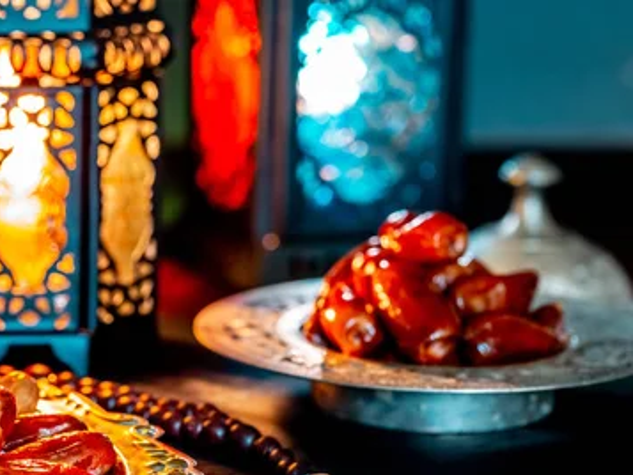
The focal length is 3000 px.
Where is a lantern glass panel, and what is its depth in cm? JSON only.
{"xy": [32, 208], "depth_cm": 109.3}
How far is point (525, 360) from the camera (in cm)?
101.9
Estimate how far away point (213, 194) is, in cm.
135.4
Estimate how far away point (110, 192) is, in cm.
111.9
